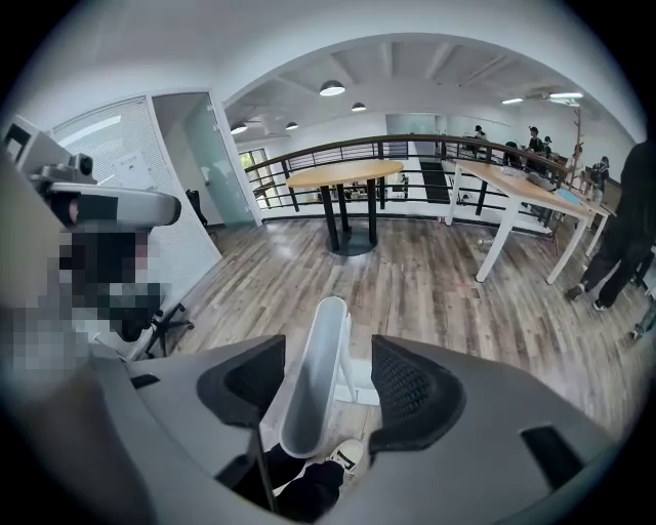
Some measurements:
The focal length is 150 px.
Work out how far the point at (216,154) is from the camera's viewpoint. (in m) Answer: 1.84
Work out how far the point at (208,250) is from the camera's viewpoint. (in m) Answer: 1.78
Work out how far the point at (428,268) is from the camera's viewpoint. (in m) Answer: 1.15
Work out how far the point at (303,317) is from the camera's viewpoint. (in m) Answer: 1.05
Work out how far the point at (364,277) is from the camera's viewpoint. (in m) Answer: 1.22
